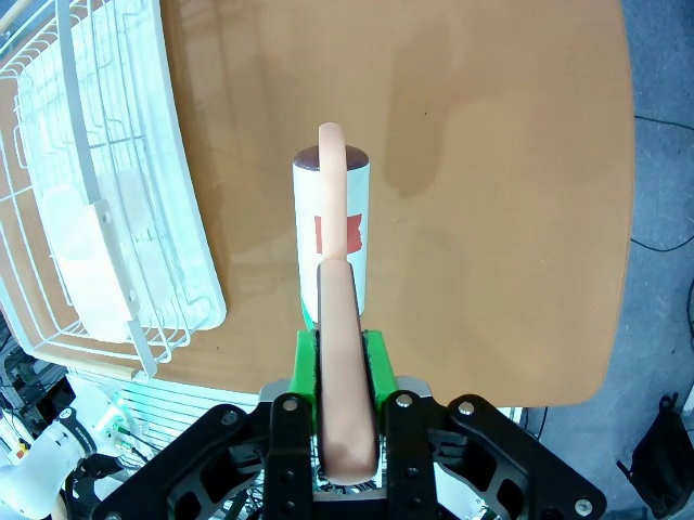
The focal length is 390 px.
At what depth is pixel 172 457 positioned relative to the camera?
0.301 feet

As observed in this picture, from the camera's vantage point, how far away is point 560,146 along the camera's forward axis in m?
0.300

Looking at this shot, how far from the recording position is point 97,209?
0.269 m

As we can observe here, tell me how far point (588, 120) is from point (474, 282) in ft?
0.624

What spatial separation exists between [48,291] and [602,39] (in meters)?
0.884

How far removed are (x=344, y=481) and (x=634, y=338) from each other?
1527 millimetres

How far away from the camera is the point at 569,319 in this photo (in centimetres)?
36.5

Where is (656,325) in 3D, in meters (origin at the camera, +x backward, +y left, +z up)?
(-1.135, -1.150, -0.218)

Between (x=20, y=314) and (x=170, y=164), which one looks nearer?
(x=170, y=164)

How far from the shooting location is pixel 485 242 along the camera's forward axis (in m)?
0.355

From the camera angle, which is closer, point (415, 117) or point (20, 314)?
point (415, 117)

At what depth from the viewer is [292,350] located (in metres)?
0.466

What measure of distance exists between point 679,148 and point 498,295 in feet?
3.664

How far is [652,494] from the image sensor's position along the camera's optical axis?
1.070 metres

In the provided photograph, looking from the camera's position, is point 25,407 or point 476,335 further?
point 25,407

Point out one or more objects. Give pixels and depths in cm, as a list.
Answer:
- lint roller (332,234): 19.5 cm
- table (499,163): 32.2 cm

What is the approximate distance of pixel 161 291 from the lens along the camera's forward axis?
36.1cm

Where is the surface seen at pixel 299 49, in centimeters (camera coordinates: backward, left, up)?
(-32.1, 4.4, 19.9)
